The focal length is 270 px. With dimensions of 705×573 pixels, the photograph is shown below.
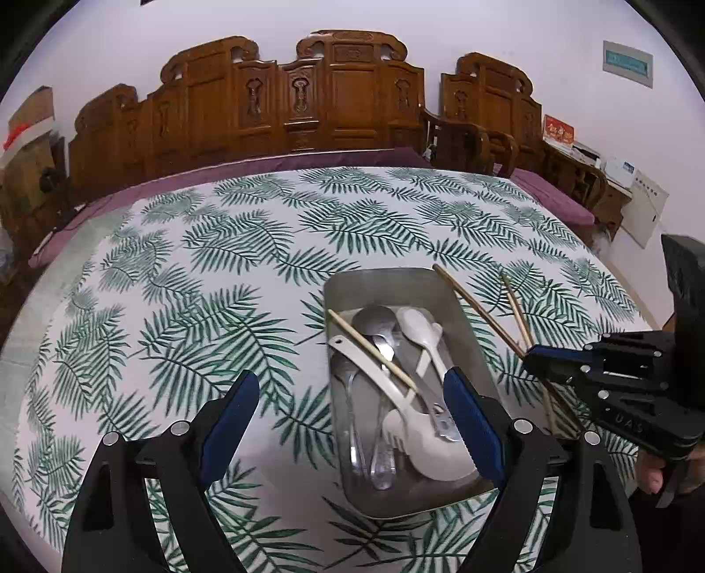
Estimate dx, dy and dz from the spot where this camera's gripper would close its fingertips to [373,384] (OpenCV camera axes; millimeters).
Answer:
(19, 39, 100)

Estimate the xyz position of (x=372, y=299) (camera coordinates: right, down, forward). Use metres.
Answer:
(0.021, 0.000, 0.284)

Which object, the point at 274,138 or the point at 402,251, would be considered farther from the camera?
the point at 274,138

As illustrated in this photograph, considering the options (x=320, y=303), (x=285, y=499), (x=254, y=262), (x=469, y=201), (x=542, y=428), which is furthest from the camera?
(x=469, y=201)

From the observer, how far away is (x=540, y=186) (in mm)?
990

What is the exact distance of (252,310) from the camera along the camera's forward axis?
290 millimetres

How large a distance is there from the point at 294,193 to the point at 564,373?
517mm

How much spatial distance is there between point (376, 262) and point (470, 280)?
129 millimetres

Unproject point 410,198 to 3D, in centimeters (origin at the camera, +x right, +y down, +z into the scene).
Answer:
(11.7, -20.3, 50.7)

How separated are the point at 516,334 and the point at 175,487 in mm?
330

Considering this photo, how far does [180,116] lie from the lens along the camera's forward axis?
2.921 feet

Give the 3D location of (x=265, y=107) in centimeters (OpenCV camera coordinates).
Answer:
(-40.2, -88.7, 97.1)

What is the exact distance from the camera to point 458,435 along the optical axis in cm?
18.0

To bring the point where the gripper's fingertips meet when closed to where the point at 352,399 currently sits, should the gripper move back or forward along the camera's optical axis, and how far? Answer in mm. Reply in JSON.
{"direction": "forward", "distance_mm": 90}

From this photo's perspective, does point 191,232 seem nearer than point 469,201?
Yes

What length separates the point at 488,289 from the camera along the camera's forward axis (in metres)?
0.327

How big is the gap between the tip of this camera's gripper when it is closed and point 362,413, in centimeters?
10.1

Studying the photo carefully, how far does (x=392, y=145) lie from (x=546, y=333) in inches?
46.09

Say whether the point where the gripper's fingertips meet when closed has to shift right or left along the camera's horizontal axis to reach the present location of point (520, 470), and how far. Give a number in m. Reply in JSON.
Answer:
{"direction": "right", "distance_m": 0.047}

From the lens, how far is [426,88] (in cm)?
103.4

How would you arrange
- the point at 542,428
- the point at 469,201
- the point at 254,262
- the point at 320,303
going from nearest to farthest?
the point at 542,428
the point at 320,303
the point at 254,262
the point at 469,201

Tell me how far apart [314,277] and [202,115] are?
123.1cm

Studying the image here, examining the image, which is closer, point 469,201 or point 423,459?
point 423,459

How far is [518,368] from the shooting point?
0.243m

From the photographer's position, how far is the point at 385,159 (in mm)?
1034

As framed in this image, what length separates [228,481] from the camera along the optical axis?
16.2cm

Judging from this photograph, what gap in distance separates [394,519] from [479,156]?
0.912 m
